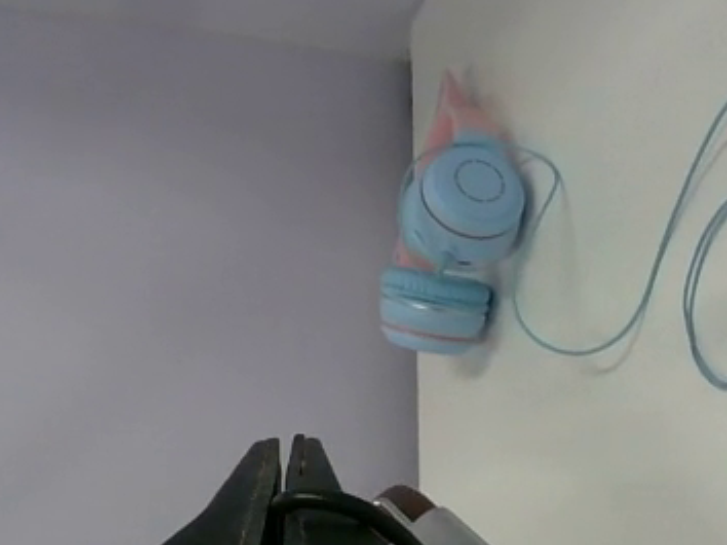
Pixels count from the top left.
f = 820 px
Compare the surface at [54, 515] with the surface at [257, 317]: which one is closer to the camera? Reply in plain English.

Looks like the surface at [54, 515].

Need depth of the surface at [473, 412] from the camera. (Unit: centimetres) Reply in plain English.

The depth is 60.7 cm.

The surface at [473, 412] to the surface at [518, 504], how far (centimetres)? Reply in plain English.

Just about 9.8 cm.

